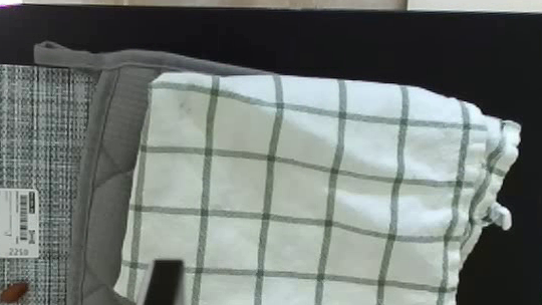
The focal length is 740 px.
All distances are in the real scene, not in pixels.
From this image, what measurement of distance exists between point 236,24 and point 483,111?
0.558ft

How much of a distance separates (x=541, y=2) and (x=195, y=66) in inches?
20.54

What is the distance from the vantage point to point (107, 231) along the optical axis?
45.2 centimetres

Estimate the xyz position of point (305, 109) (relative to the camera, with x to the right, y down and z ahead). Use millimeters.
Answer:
(20, -25, 443)

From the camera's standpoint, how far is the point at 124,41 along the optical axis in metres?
0.452

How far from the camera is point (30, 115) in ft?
1.472

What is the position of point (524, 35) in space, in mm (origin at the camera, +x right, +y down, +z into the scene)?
(161, -74, 485)

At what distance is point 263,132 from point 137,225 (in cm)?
9.4

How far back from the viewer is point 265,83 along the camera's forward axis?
17.50 inches

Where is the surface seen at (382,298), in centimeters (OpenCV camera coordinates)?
(7.1, 9.3, 46.5)

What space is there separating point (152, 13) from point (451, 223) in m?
0.226

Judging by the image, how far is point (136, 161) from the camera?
45.0 cm

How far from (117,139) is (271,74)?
103mm

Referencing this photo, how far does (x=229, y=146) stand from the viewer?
0.441 metres

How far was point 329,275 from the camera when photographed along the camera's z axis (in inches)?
18.12

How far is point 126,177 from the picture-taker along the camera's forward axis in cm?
45.0

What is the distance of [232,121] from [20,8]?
0.144 meters

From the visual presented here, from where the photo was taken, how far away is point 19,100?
447mm
